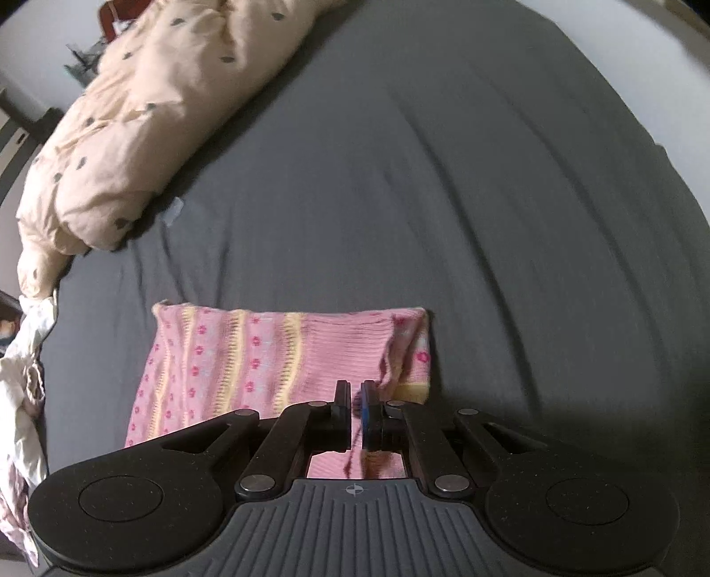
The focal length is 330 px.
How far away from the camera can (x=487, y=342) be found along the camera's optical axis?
0.181 m

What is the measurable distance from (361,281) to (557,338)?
13.5cm

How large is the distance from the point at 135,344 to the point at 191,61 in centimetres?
38.7

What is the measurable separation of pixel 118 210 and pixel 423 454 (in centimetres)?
48.9

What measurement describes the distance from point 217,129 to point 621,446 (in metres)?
0.578

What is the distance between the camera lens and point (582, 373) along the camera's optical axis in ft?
0.494

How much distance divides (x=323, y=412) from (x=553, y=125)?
28.7 cm

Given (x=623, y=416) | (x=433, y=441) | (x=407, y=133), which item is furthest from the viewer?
(x=407, y=133)

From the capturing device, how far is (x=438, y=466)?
0.062 m

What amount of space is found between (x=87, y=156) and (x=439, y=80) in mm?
494

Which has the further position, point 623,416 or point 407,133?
point 407,133

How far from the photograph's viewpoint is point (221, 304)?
0.919 feet

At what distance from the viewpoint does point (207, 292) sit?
11.59 inches

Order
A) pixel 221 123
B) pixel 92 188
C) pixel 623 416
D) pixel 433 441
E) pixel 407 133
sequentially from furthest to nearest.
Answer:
pixel 221 123
pixel 92 188
pixel 407 133
pixel 623 416
pixel 433 441

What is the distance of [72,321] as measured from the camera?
435 millimetres

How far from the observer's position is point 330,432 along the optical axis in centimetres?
9.6

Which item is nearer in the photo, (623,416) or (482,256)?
(623,416)

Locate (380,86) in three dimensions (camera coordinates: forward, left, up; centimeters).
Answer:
(32.5, -3.1, 25.9)

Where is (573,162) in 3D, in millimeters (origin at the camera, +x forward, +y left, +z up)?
(198, -170, 113)

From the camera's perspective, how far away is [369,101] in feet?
1.046

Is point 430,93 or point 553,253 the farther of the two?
point 430,93

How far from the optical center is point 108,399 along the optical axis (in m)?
0.307

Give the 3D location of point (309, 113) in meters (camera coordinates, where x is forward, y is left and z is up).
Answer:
(0.353, 0.054, 0.237)
